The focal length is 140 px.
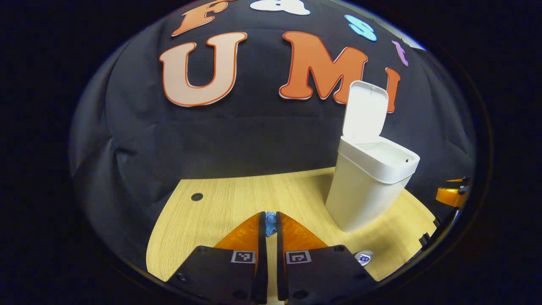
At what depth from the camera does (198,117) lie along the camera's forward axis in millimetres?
451

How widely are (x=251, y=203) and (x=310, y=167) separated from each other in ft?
1.202

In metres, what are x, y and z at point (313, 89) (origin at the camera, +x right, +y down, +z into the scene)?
(0.154, -0.268, 0.422)

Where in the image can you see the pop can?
[364, 256]

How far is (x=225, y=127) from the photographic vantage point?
1.619ft

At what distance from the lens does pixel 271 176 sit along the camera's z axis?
2.147 ft

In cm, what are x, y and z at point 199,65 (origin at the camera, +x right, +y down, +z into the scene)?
(-25.4, -36.0, 32.7)

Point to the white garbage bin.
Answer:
[368,186]

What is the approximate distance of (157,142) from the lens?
1.514ft

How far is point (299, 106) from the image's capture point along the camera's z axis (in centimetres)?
47.6

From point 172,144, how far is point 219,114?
284 mm

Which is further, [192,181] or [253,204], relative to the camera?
[192,181]

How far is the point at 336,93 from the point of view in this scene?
43.8 cm

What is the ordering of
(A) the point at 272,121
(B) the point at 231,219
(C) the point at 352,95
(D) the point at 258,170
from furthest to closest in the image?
(D) the point at 258,170 > (A) the point at 272,121 > (B) the point at 231,219 > (C) the point at 352,95

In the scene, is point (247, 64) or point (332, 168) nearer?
point (247, 64)

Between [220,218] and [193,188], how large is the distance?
0.254 m

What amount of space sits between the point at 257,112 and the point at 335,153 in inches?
18.00

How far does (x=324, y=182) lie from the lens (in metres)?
0.591

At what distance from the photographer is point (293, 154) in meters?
0.616
